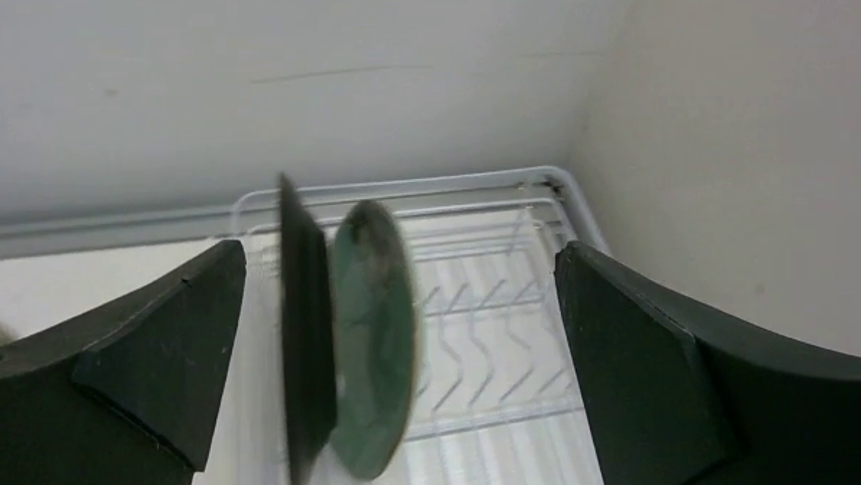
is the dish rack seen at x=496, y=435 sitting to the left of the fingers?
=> no
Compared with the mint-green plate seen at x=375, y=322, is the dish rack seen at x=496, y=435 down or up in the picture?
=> down
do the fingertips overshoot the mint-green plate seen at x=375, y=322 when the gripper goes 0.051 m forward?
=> no
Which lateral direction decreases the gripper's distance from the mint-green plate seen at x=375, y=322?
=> left
